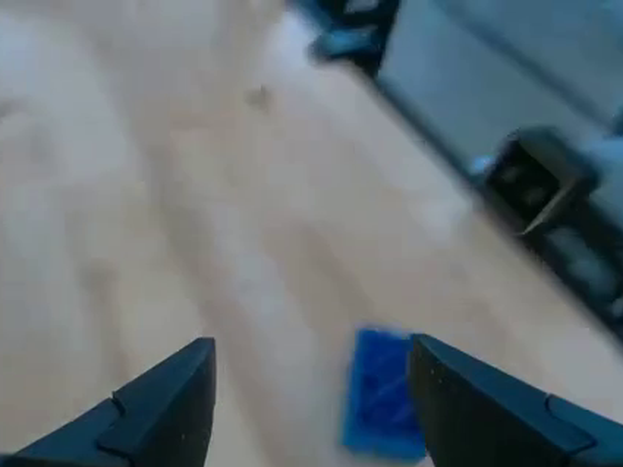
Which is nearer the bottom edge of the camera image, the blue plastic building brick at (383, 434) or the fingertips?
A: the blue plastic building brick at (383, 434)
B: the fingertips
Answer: A
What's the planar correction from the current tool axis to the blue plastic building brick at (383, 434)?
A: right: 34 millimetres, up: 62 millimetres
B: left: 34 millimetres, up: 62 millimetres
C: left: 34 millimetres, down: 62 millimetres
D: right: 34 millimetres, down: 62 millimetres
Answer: D
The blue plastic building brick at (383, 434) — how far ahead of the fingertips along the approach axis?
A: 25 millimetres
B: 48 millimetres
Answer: B
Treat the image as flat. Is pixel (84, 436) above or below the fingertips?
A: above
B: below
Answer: B
